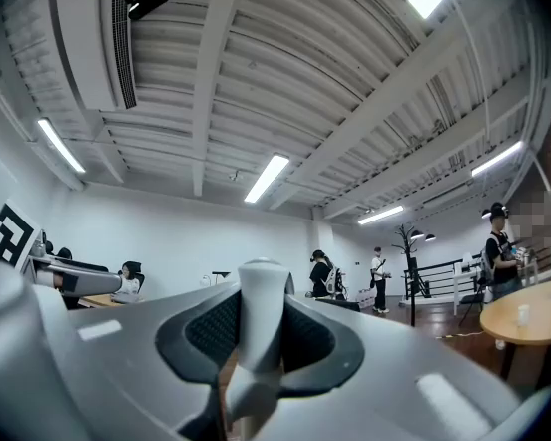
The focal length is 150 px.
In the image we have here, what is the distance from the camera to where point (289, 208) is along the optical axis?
3771 millimetres

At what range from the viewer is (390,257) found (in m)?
5.16

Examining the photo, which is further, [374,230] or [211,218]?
[374,230]

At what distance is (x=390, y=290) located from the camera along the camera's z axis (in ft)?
15.30

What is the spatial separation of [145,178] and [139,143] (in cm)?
93.7

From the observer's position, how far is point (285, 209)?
370.7 centimetres

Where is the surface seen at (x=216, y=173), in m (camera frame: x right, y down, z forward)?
(-1.085, -0.865, 2.541)

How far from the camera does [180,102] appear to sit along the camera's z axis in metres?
1.20

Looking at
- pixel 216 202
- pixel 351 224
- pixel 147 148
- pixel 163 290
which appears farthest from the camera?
pixel 351 224

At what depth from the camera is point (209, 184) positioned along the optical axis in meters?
2.90

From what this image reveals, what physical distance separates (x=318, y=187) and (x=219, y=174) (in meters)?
2.06

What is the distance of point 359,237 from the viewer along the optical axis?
4.74 meters

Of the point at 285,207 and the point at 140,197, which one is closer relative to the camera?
the point at 140,197

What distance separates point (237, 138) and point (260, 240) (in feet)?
6.86

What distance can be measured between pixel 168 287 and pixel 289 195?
280.0 cm

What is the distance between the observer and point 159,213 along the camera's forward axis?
236.9cm

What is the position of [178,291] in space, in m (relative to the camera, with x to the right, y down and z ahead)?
(-1.682, 1.287, 2.228)

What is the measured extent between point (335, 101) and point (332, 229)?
3479 mm

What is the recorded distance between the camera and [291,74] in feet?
3.48

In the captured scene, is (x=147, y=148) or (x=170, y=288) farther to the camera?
(x=170, y=288)

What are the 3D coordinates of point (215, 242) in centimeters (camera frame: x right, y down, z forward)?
(-115.6, 44.4, 275.3)

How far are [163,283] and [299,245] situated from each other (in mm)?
2978

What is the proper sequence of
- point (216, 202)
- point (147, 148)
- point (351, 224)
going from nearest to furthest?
point (147, 148), point (216, 202), point (351, 224)
